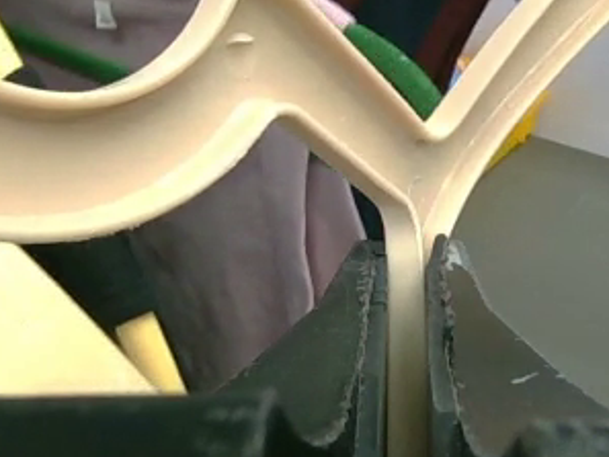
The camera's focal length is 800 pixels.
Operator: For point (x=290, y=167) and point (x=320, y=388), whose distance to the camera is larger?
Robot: point (x=290, y=167)
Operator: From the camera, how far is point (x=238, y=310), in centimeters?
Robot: 44.3 centimetres
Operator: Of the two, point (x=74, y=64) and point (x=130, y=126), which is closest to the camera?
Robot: point (x=130, y=126)
